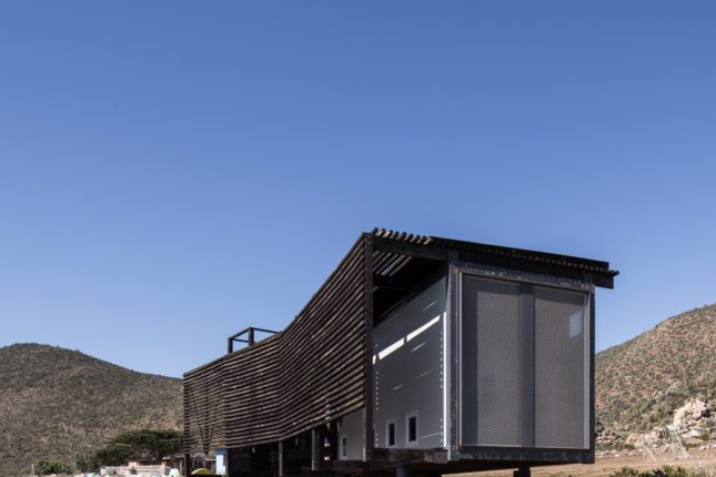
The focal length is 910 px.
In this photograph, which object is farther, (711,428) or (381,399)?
(711,428)

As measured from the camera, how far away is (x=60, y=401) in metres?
76.7

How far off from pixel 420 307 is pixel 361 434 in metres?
2.83

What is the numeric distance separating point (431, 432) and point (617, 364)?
65442mm

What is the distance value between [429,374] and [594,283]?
10.5 feet

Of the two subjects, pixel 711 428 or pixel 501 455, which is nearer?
pixel 501 455

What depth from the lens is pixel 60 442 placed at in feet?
209

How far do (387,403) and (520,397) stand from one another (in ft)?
12.7

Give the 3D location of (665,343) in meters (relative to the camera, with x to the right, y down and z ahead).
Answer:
(26.44, 9.15, 76.28)

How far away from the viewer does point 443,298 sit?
1444 cm

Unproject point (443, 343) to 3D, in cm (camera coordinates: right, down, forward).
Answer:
(136, 164, 1431)

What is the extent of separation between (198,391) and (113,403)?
4981cm

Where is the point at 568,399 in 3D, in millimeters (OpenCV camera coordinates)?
(3515, 2699, 15008)

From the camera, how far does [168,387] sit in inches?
3119

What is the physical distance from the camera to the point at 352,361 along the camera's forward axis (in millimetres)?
15280

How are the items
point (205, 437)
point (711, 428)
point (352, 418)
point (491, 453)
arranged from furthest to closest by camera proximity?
point (711, 428), point (205, 437), point (352, 418), point (491, 453)

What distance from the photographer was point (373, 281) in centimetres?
1628

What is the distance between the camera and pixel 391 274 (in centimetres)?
1689

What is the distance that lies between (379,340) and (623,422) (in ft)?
145

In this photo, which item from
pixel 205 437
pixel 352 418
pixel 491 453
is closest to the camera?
pixel 491 453

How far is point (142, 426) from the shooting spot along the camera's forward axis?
66.3 metres

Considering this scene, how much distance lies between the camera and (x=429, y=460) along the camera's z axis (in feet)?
47.3

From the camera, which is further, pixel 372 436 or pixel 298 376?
pixel 298 376
